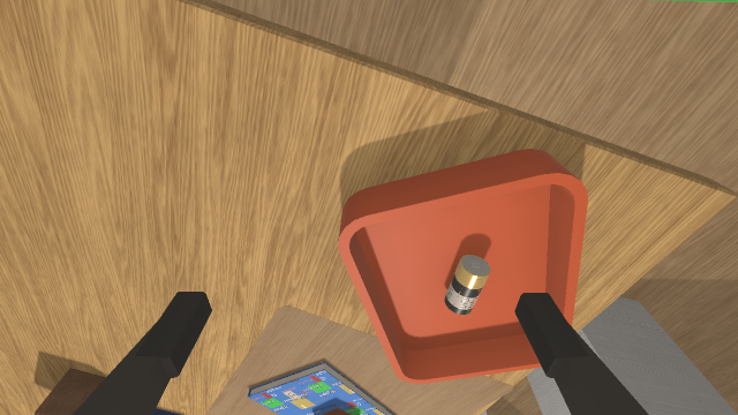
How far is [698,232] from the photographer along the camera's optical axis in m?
1.34

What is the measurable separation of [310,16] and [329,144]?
2.787ft

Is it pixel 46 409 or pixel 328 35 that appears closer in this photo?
pixel 46 409

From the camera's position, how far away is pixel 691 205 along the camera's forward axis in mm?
249

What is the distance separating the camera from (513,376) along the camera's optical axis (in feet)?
1.30

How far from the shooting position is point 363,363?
38.0 centimetres

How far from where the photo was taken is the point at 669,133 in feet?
3.57

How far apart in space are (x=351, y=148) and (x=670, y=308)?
7.176ft

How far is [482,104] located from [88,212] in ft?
1.03

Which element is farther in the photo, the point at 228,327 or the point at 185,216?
the point at 228,327

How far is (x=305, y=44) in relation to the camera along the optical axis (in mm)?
184

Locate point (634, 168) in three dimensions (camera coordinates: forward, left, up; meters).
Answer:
(0.230, -0.196, 0.028)

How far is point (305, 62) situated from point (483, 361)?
32.7cm

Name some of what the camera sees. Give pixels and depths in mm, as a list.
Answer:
- tray (432, 248): 270 mm
- book (315, 393): 401 mm
- block (69, 393): 370 mm
- battery (467, 284): 260 mm

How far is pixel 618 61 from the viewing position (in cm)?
95.8

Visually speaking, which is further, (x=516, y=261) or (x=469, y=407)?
(x=469, y=407)

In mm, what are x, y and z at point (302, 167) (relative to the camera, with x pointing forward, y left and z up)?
(230, 49, 29)

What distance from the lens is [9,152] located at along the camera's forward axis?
0.22 metres
